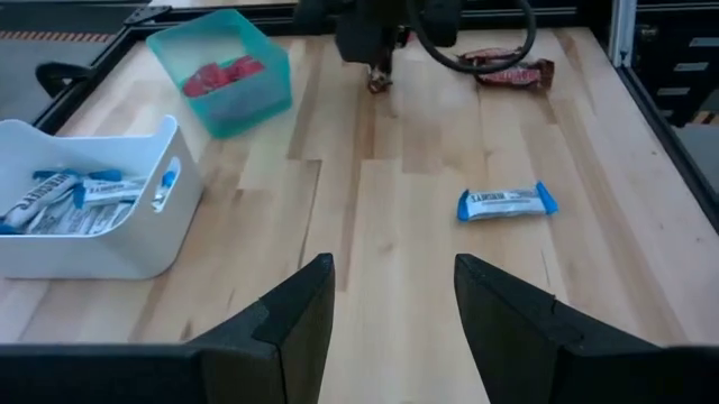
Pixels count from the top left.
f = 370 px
How distant is the spot at pixel (73, 51) from the spot at pixel (643, 152)?
1: 306.4 centimetres
2: 556.4 centimetres
-> 1
Which is nearer to the camera, would you say: the spot at pixel (666, 273) or the spot at pixel (73, 51)?
1: the spot at pixel (73, 51)
2: the spot at pixel (666, 273)
-> 2
What's the camera's distance to the spot at pixel (63, 45)?
1: 238.0 centimetres
2: 124.9 centimetres
3: 453.6 centimetres
-> 1
is the spot at pixel (643, 152) closer than 20 centimetres to the camera
1: No
2: Yes
-> 1
Tell me which of the spot at pixel (287, 299) and the spot at pixel (417, 180) sits nearer to the lens.
1: the spot at pixel (287, 299)
2: the spot at pixel (417, 180)
-> 1
How far is the spot at pixel (417, 180) to the spot at pixel (387, 203)?
1: 7.2 centimetres
2: 4.4 centimetres
3: 19.9 centimetres
4: 12.0 centimetres
-> 2
Judging from the image, how far is the spot at pixel (666, 273) from the spot at pixel (287, 299)?
1: 18.6 centimetres
2: 34.5 centimetres
3: 10.0 centimetres
4: 5.4 centimetres
-> 2
Please report the distance between the lens and the spot at pixel (387, 203).
1: 36.0 centimetres
2: 8.9 centimetres
3: 17.9 centimetres
4: 4.4 centimetres
-> 1
